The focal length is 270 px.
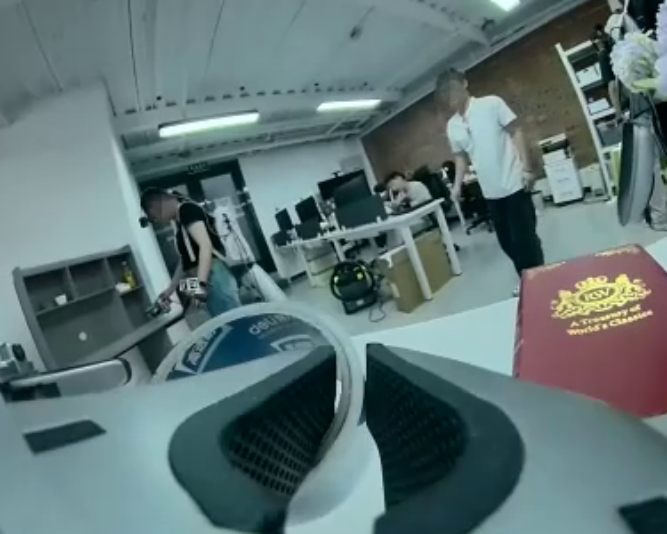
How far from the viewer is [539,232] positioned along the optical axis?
2.473m

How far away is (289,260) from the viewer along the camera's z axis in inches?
193.03

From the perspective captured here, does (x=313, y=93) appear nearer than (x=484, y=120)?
No

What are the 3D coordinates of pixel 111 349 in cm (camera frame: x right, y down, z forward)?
(-132.3, 54.5, 138.0)

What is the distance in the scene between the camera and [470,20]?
8.067 feet

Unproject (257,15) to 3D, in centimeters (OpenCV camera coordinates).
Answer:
(-72.0, -216.1, 169.1)

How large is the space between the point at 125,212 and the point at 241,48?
1.910 metres

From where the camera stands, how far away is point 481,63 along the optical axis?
311.0 cm

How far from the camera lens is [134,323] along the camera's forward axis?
1.804 meters

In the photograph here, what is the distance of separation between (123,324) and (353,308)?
1919 millimetres

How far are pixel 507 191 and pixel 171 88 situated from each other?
3302mm

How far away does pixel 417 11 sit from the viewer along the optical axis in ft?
6.471

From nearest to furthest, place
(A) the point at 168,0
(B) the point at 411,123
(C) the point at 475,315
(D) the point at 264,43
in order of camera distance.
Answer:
(C) the point at 475,315 → (A) the point at 168,0 → (D) the point at 264,43 → (B) the point at 411,123

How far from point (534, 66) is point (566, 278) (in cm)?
444.1

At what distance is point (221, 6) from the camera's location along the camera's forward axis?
1451 mm

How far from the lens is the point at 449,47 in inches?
120.68

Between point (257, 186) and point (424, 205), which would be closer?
point (424, 205)

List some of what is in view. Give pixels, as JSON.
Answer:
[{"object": "roll", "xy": [248, 342]}]
